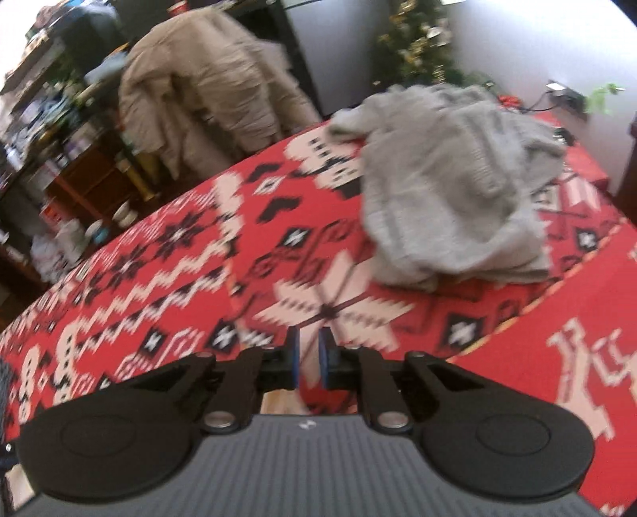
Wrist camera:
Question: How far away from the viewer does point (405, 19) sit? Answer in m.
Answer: Its depth is about 0.84 m.

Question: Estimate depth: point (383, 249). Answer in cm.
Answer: That's 18 cm.

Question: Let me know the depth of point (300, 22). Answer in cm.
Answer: Close to 97 cm.

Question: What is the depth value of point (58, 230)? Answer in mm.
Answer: It's 1418 mm away.

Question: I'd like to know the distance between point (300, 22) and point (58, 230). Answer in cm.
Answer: Approximately 185 cm.

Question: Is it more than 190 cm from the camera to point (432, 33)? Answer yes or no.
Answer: No.

